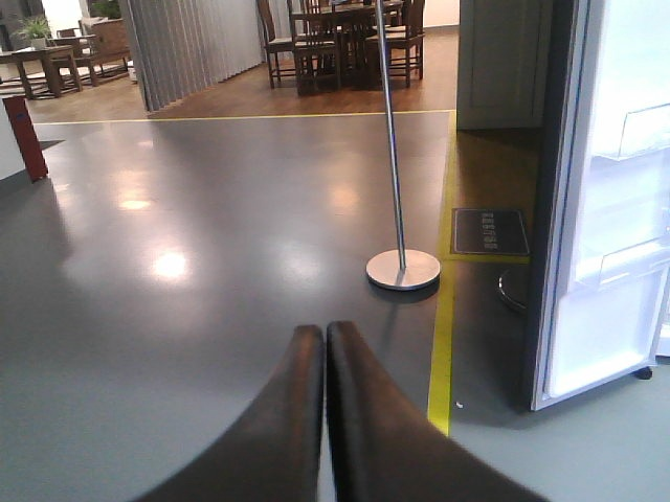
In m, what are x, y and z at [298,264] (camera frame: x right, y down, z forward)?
(-0.094, 0.149, 2.035)

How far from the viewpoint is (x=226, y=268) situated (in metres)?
2.06

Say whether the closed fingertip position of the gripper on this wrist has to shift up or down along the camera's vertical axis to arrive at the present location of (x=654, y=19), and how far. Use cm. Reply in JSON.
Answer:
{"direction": "up", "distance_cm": 38.8}

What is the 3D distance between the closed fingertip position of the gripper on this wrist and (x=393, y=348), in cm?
145.2

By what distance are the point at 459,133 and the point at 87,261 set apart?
7.714ft

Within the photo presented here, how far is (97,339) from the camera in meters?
1.70

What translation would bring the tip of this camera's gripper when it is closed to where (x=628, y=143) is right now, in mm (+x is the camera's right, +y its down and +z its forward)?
(561, -182, 838)

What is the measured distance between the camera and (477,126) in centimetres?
346.5

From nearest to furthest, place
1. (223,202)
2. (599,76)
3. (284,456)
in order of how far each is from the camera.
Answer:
(284,456), (599,76), (223,202)

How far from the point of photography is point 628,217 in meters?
1.05

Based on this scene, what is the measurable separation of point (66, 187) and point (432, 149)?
226.4 centimetres

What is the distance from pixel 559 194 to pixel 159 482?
104.0 centimetres

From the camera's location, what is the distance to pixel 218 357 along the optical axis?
1.55 meters

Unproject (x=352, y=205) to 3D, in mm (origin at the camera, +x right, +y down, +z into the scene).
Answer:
(144, -102, 2518)

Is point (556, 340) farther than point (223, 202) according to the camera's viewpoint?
No

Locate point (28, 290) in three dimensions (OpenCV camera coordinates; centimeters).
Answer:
(-116.0, 25.3, 206.0)

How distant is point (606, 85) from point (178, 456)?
1.20m

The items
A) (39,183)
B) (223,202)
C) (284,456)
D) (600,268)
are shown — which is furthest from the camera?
(39,183)

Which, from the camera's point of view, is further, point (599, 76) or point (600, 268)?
point (600, 268)

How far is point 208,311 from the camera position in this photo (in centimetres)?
178.4

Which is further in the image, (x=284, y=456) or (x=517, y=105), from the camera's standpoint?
(x=517, y=105)

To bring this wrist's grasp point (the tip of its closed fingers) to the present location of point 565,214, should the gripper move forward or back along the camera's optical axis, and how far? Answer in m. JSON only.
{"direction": "forward", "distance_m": 0.861}

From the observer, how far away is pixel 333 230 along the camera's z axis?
227.8 cm

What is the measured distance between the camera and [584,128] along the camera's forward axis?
901mm

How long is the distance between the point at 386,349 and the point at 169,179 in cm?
212.5

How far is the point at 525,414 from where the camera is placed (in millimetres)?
1237

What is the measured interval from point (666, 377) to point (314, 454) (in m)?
1.53
